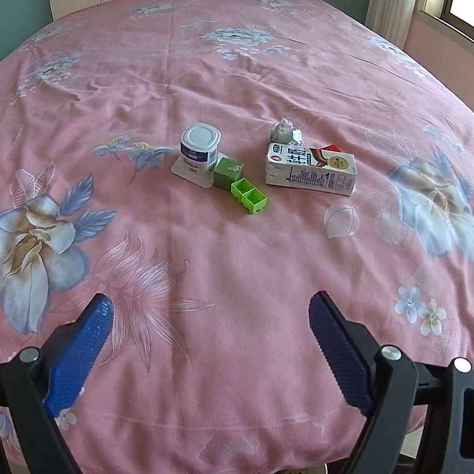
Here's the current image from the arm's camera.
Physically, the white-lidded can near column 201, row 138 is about 0.066 m in length.
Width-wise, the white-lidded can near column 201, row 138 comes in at 0.045 m.
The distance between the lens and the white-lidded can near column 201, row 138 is 0.334 m.
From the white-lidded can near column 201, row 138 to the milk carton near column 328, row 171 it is 0.164 m.
